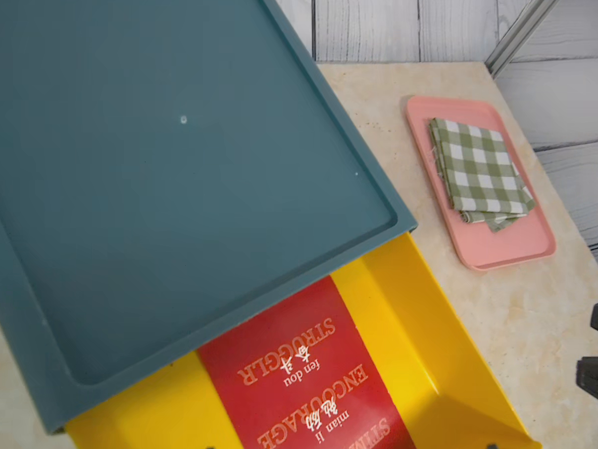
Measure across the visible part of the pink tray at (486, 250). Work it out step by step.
True size ~ 30.0 cm
Edges: (448, 98), (512, 263)
Size in the image = sqrt((512 - 448)**2 + (263 - 98)**2) = 177 px
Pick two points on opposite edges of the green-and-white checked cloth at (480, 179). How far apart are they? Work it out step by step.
True size ~ 19.0 cm
Edges: (452, 122), (505, 227)
Size in the image = sqrt((505 - 452)**2 + (227 - 122)**2) = 118 px
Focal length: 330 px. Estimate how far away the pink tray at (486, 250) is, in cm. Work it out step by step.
Distance from the camera = focal length * true size / size in the image = 330 * 30.0 / 177 = 55.9 cm
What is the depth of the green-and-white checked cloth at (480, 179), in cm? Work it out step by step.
Distance from the camera = focal length * true size / size in the image = 330 * 19.0 / 118 = 53.1 cm
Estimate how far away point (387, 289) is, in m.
0.247
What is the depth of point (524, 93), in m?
0.704
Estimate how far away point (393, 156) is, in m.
0.525
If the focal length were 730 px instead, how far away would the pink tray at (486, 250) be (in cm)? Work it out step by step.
Distance from the camera = focal length * true size / size in the image = 730 * 30.0 / 177 = 123.7 cm
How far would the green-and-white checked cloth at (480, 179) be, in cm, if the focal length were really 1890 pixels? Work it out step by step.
Distance from the camera = focal length * true size / size in the image = 1890 * 19.0 / 118 = 304.3 cm
